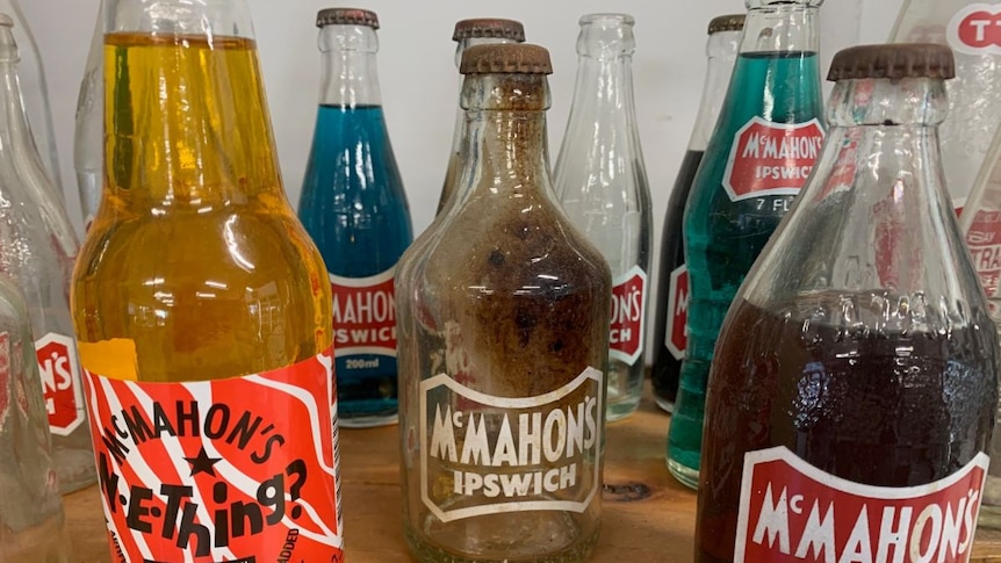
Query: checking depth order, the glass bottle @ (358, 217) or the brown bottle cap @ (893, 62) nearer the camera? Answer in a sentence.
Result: Out of the glass bottle @ (358, 217) and the brown bottle cap @ (893, 62), closest to the camera is the brown bottle cap.
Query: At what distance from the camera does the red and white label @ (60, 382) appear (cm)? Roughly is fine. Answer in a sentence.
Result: The estimated depth of the red and white label @ (60, 382) from the camera is 40 cm.
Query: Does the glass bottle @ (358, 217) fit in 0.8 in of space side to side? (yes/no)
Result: No.
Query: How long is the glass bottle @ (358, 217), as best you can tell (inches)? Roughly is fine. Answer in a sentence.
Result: Lengthwise, the glass bottle @ (358, 217) comes in at around 7 in.
